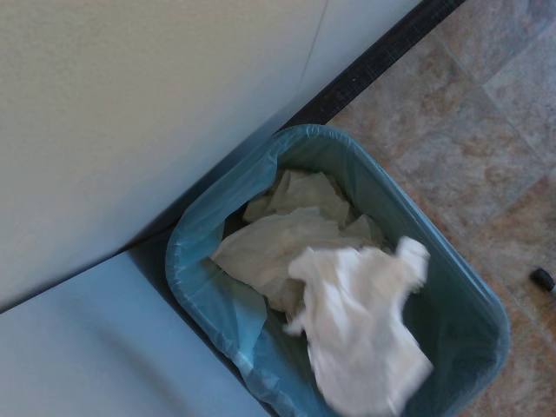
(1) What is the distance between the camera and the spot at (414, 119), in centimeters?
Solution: 97.2 centimeters
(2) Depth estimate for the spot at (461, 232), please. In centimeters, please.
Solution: 99.5 centimeters
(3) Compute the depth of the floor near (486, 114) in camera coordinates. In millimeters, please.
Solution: 980 millimeters
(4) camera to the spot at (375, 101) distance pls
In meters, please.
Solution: 0.965 meters
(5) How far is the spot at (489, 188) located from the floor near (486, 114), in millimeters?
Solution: 140 millimeters
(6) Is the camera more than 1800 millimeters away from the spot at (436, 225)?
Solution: Nope
